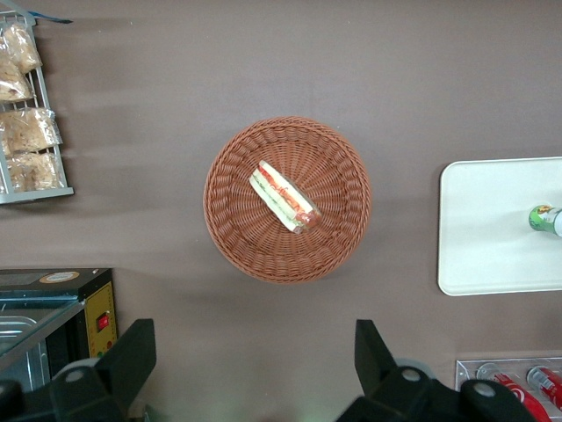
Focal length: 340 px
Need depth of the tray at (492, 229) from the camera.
63.7 cm
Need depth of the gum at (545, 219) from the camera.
59.0 cm
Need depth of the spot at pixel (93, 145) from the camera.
59.9 cm
